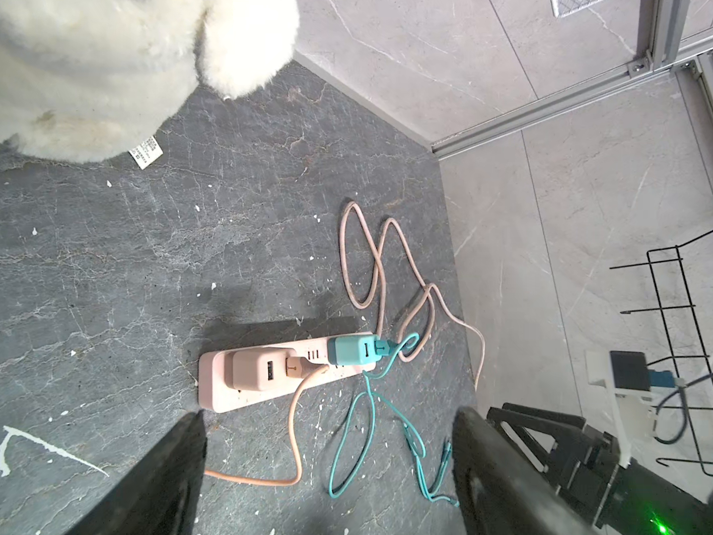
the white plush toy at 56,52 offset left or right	93 mm left
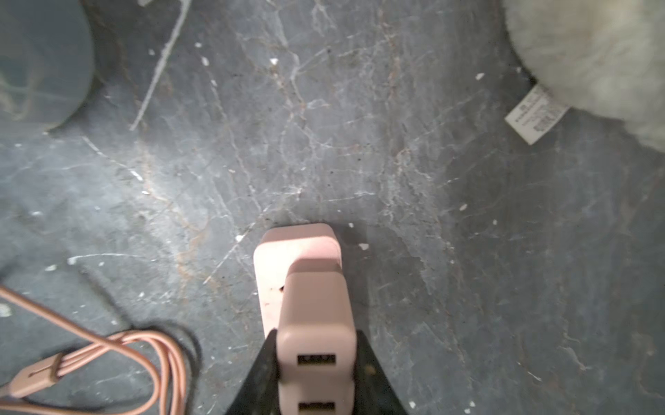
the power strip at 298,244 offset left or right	11 mm left
